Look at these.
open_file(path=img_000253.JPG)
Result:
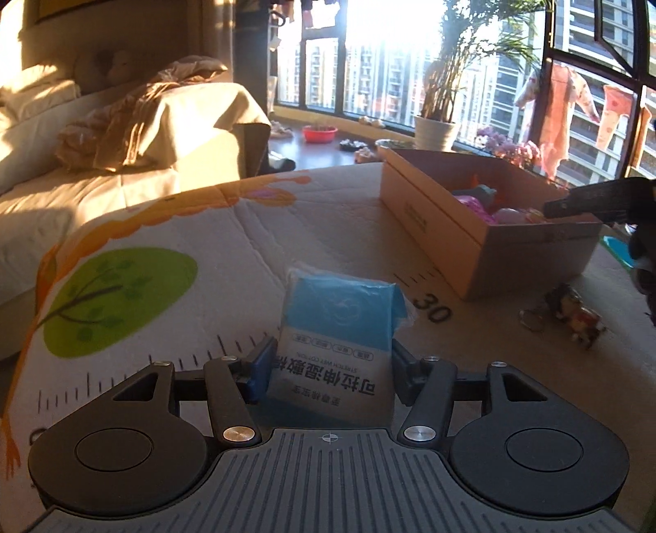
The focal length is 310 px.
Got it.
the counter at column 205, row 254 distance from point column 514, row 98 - 2.31 meters
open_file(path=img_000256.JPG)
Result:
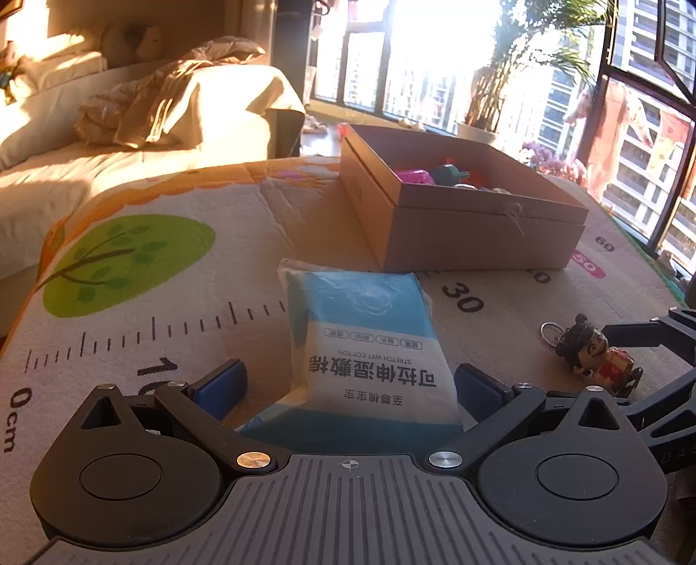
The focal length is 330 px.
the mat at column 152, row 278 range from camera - 0.20 meters
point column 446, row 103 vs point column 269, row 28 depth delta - 1.56 meters
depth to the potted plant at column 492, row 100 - 1.65 meters
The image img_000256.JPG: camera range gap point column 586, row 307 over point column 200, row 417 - 0.16 meters
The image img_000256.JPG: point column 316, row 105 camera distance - 3.52 meters
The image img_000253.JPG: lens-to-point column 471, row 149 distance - 1.93 meters
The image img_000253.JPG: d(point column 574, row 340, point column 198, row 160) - 0.90 meters
